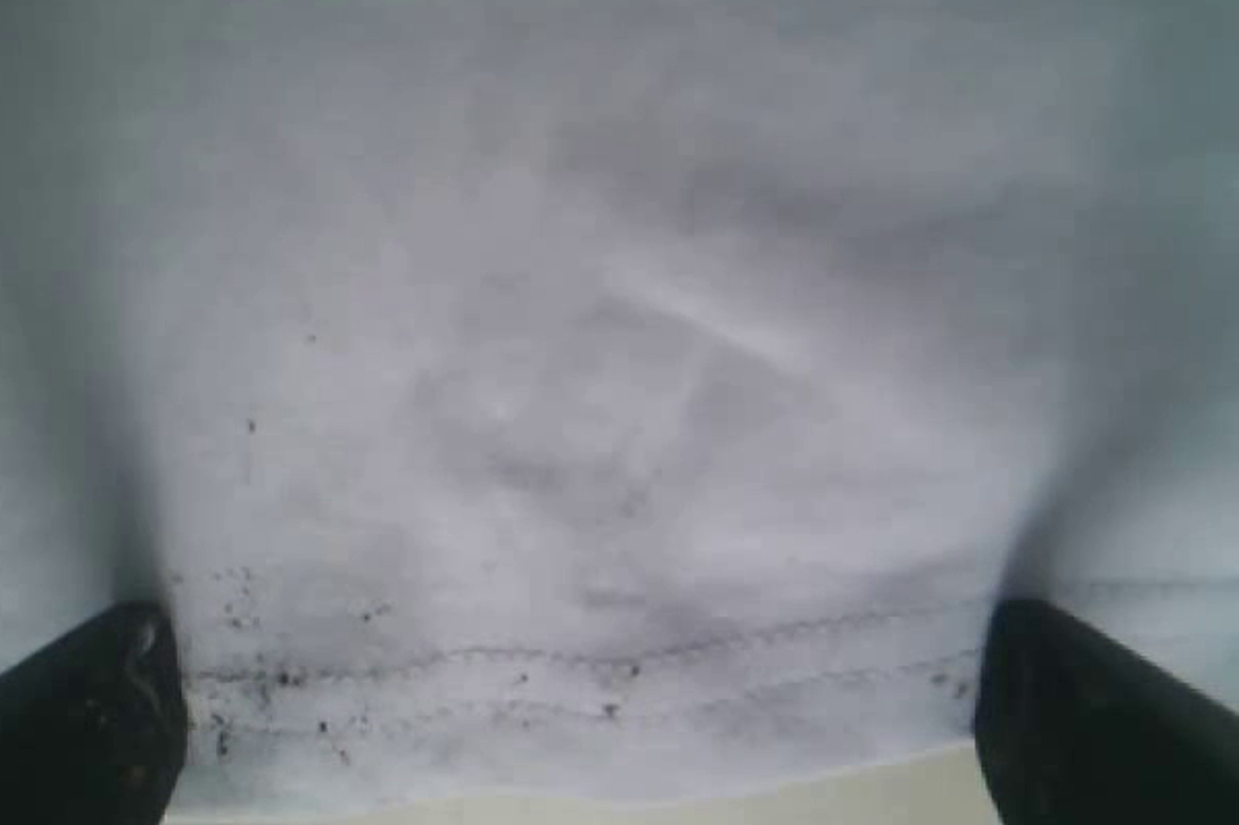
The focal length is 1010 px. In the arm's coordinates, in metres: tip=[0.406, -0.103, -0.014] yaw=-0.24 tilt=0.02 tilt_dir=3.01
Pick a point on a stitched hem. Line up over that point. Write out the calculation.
Stitched hem: pixel (582, 683)
Spot straight below the gripper: (589, 647)
Error right in the image ≈ -0.001 m
Error up in the image ≈ -0.005 m
Image right, in the arm's axes = (cos(yaw), sin(yaw)) = (cos(-0.24), sin(-0.24)) = (0.971, -0.238)
Image up, in the arm's axes = (-sin(yaw), cos(yaw)) = (0.238, 0.971)
Move = error right × image right + error up × image up = -0.001 × (0.971, -0.238) + (-0.005) × (0.238, 0.971) = (-0.002, -0.005) m
Target = tip + move = (0.406, -0.103) + (-0.002, -0.005) = (0.404, -0.108) m
Distance to move = √((-0.002)² + (-0.005)²) = 0.005 m
Lined up before the move (within 0.02 m)? 0.005 < 0.02, so yes
